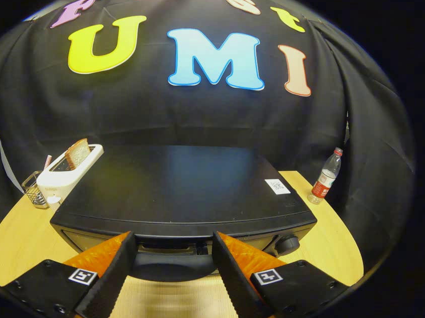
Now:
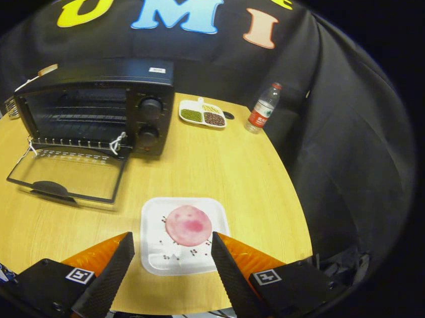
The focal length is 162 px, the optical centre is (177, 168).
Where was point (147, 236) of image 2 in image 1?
out of view
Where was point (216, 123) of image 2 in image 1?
hidden
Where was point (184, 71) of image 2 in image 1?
[236, 143]
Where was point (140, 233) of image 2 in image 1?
out of view
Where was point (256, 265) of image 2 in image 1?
on the gripper
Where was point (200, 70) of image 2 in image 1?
[252, 138]
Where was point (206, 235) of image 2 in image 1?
out of view
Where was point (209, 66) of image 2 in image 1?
[259, 132]
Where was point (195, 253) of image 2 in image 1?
out of view
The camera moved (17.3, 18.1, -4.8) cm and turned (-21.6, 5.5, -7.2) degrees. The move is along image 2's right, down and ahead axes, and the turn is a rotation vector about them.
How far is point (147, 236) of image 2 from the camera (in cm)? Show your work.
Match in image 1: out of view, so can't triangulate
Estimated depth ~ 23.6 cm
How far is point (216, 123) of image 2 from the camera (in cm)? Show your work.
Match in image 1: hidden, so can't triangulate
Estimated depth ~ 49.3 cm
